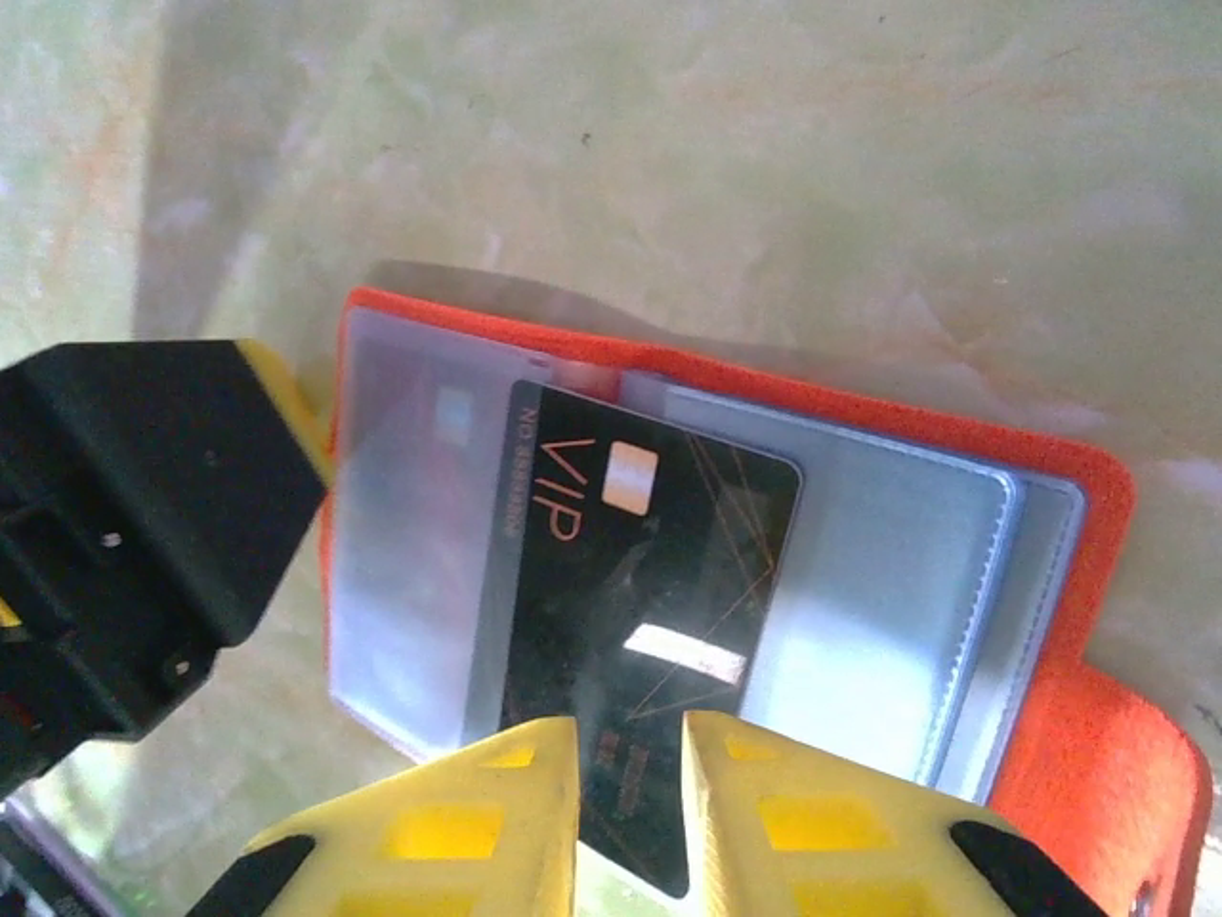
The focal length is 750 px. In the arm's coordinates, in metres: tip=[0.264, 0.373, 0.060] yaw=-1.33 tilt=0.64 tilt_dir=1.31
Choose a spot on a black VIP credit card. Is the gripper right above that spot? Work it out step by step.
Black VIP credit card: at (650, 554)
Where the gripper would land: (764, 638)
Error right in the picture ≈ -0.022 m
Error up in the picture ≈ 0.013 m
Picture right, in the arm's axes = (cos(yaw), sin(yaw)) = (cos(-1.33), sin(-1.33)) = (0.238, -0.971)
Picture up, in the arm's axes = (-sin(yaw), cos(yaw)) = (0.971, 0.238)
Move = error right * picture right + error up * picture up = -0.022 * (0.238, -0.971) + 0.013 * (0.971, 0.238) = (0.007, 0.024) m
New position = tip + move = (0.264, 0.373) + (0.007, 0.024) = (0.271, 0.397) m
Distance to move = sqrt(0.007^2 + 0.024^2) = 0.025 m
Lined up (within 0.02 m)? 0.025 >= 0.02, so no
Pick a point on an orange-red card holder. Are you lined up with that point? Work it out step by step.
Orange-red card holder: at (1131, 751)
Where the gripper would land: (764, 638)
Error right in the picture ≈ 0.053 m
Error up in the picture ≈ -0.007 m
Picture right, in the arm's axes = (cos(yaw), sin(yaw)) = (cos(-1.33), sin(-1.33)) = (0.238, -0.971)
Picture up, in the arm's axes = (-sin(yaw), cos(yaw)) = (0.971, 0.238)
Move = error right * picture right + error up * picture up = 0.053 * (0.238, -0.971) + (-0.007) * (0.971, 0.238) = (0.006, -0.053) m
New position = tip + move = (0.264, 0.373) + (0.006, -0.053) = (0.270, 0.320) m
Distance to move = sqrt(0.006^2 + (-0.053)^2) = 0.053 m
Lined up (within 0.02 m)? 0.053 >= 0.02, so no
